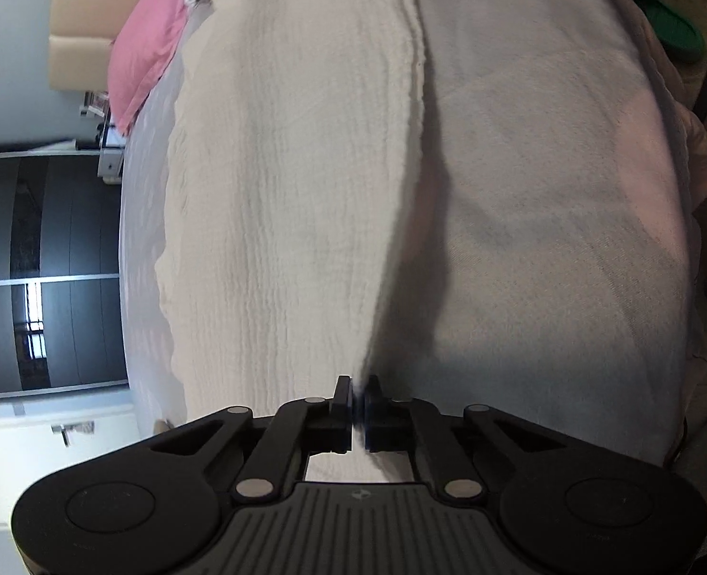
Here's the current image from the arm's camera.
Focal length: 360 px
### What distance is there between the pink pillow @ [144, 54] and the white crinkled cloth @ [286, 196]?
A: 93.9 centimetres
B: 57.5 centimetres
A

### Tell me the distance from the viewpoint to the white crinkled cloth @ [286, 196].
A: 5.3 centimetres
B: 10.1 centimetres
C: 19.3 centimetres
C

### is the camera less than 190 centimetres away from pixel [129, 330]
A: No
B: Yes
B

